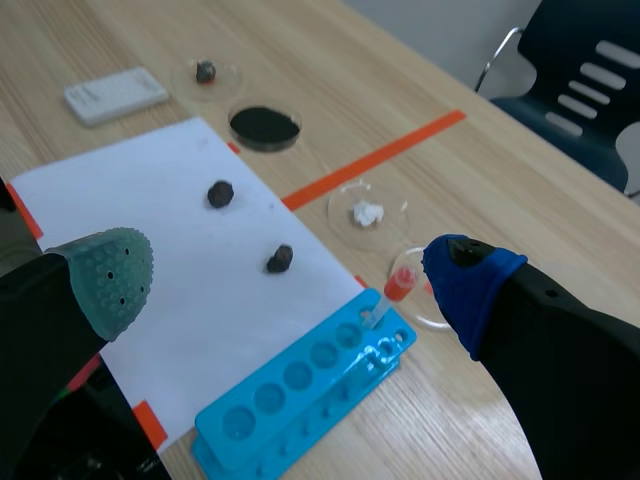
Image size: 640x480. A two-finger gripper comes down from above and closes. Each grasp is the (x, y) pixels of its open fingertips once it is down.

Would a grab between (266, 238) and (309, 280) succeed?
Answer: Yes

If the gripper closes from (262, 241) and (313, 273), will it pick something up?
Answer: Yes

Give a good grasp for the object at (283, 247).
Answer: [[266, 251], [297, 275]]

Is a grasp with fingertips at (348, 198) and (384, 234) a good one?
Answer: Yes

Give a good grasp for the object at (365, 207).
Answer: [[351, 201], [381, 230]]

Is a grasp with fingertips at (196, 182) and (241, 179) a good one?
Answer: No

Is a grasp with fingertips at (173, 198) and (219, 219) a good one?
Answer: No

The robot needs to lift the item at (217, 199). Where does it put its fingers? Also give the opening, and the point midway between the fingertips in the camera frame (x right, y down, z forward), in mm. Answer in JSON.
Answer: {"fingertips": [[197, 199], [244, 196]], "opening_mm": 46, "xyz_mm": [-107, -41, 399]}

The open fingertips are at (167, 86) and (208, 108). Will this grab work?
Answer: No

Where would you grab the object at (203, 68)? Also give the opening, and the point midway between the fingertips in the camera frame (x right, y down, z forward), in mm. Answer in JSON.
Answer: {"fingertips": [[190, 66], [224, 85]], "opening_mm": 59, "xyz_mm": [-156, -212, 510]}

